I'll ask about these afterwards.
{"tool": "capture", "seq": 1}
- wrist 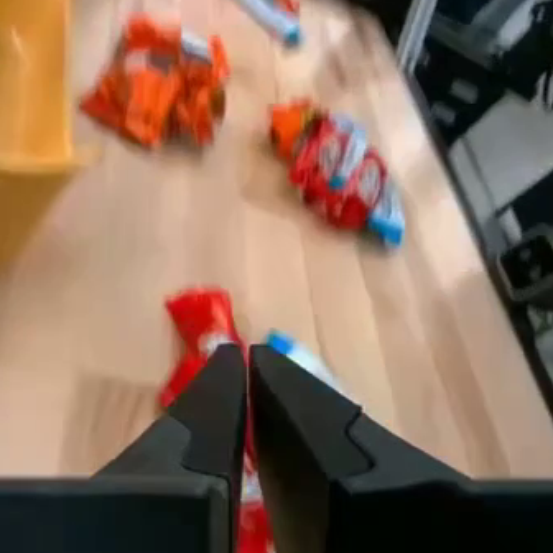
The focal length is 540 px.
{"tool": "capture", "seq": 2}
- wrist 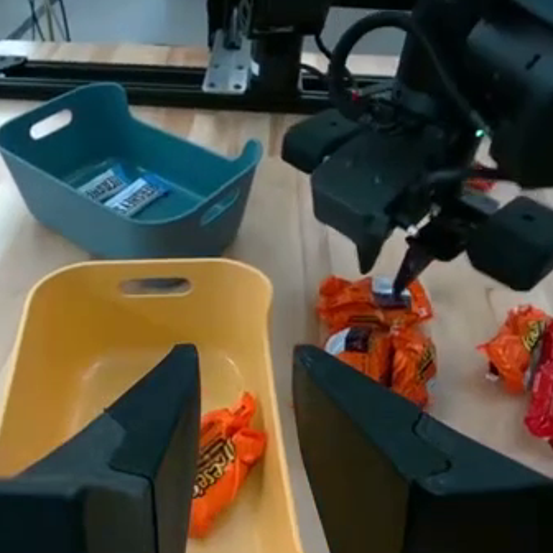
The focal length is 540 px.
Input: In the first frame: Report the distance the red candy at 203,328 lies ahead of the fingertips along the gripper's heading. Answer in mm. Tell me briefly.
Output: Approx. 127 mm.
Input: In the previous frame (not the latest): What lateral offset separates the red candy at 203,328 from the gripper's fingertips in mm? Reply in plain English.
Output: 9 mm to the left to line up with the red candy at 203,328.
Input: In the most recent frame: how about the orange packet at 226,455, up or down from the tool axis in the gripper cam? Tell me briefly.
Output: Down, toward the orange packet at 226,455.
